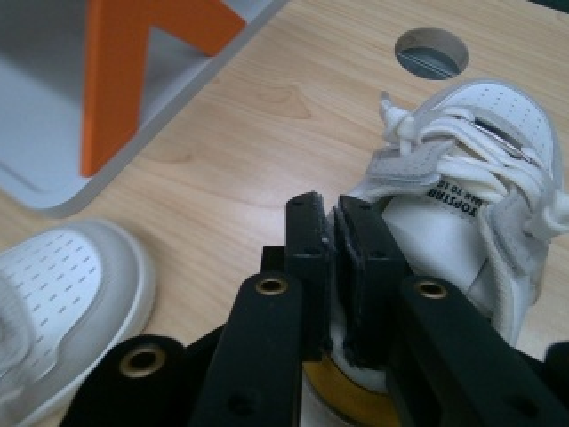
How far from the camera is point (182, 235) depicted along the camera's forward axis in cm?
20.8

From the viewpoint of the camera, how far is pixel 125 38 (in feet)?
0.600

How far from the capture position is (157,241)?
20.8 centimetres

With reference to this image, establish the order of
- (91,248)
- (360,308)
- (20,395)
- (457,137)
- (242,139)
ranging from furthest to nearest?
(242,139)
(91,248)
(20,395)
(457,137)
(360,308)

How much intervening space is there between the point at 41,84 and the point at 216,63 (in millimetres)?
111

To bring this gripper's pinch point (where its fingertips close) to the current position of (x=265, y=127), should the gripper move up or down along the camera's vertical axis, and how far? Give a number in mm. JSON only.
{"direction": "up", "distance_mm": 59}

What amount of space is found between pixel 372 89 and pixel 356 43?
4.3cm

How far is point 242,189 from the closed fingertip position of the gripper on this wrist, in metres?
0.114

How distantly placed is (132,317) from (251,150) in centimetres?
11.2

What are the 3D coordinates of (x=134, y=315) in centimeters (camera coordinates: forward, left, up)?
(17.0, 6.5, -4.5)

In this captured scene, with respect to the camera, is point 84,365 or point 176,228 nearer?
point 84,365

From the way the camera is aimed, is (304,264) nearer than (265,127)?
Yes

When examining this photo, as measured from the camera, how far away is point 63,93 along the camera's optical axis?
0.802 ft

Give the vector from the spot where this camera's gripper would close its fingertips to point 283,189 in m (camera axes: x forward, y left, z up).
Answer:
(0.106, 0.013, 0.020)

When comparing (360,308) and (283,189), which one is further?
(283,189)

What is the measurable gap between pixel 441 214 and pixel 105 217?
17.6cm

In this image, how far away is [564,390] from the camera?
0.055m

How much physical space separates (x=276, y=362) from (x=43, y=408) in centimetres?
14.3

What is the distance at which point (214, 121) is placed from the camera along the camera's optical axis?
0.240 meters

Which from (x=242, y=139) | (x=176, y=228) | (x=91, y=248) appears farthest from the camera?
(x=242, y=139)

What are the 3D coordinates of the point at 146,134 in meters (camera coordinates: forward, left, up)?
(0.231, 0.081, 0.047)

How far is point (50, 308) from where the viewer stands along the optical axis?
15.1cm

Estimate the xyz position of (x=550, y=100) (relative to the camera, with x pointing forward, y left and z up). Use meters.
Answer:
(0.237, -0.168, 0.071)

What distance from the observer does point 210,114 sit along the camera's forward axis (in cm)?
24.3

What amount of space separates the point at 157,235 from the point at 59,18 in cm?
18.8

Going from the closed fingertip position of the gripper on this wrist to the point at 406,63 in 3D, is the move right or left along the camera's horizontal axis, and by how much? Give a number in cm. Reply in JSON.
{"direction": "right", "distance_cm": 7.0}

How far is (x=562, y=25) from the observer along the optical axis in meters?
0.265
